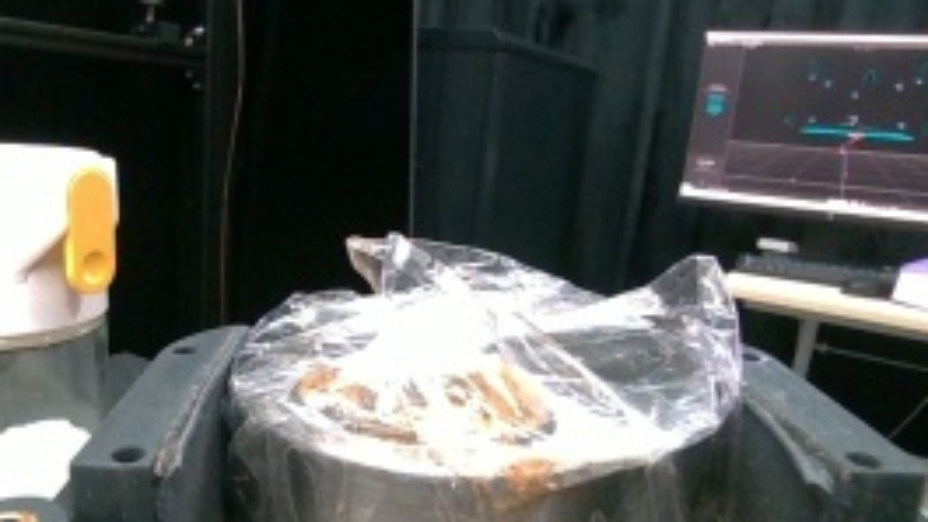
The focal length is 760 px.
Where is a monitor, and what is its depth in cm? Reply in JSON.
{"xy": [852, 127], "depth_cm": 149.3}
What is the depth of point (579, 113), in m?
1.91
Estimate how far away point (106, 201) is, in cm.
20.5
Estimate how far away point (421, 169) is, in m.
1.56
